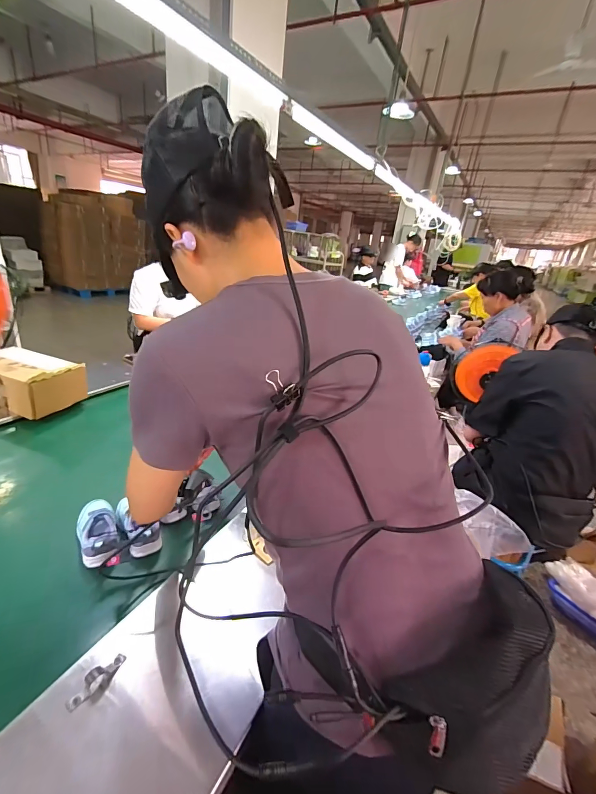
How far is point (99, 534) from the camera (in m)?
0.67
